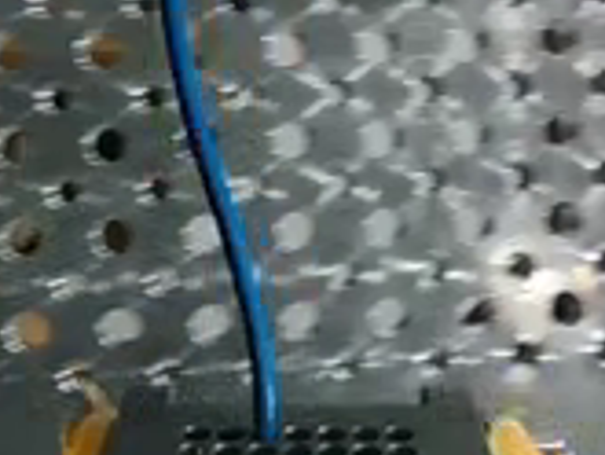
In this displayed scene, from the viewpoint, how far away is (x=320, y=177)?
24.3 centimetres

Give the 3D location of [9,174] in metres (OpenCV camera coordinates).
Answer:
(-0.063, -0.011, 0.236)

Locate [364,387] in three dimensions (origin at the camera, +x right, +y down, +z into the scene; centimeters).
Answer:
(1.4, 3.6, 24.5)

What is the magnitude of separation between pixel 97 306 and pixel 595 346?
0.112m

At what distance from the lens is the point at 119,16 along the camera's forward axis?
239mm

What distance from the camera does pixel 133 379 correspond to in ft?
0.786

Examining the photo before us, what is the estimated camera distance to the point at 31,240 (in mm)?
237

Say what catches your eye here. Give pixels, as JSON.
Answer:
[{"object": "cable", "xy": [218, 181]}]

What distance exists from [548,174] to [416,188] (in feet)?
0.098

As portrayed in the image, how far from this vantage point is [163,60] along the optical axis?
0.240m

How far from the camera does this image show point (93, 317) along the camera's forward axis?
0.782 feet

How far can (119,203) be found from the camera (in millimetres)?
239

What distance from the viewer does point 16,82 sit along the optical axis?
23.6cm

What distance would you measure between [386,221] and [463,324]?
0.029m

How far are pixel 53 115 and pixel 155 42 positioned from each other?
27mm
